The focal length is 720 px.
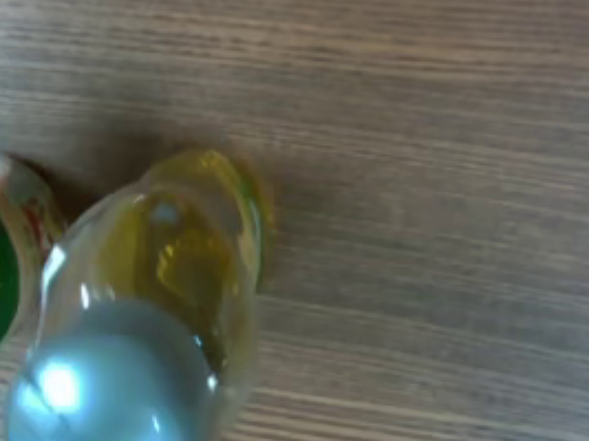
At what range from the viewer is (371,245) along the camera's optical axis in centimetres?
26.5

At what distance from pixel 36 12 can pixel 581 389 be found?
9.28 inches

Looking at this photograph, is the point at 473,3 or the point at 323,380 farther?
the point at 323,380

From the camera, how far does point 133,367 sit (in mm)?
102

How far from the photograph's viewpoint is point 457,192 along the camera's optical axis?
0.262 metres

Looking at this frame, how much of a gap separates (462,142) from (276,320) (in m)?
0.089

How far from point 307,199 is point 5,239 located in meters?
0.109

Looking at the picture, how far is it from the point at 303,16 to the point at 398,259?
0.091 meters

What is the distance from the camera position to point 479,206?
10.34 inches

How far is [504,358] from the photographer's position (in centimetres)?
27.2

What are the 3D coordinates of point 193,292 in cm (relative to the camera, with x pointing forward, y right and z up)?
(13.1, -1.9, -1.3)

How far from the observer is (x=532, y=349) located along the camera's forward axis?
0.891ft

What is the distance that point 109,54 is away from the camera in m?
0.252

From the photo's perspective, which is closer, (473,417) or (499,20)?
(499,20)

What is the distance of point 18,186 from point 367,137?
121 millimetres

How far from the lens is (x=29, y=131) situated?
255 millimetres

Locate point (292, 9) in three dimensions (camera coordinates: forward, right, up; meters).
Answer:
(0.251, -0.002, 0.072)

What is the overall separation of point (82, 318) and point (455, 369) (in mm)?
190

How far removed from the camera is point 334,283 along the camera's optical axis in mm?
267

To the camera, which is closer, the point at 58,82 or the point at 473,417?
the point at 58,82

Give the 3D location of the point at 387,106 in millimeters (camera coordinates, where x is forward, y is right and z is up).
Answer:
(257, 30, 39)
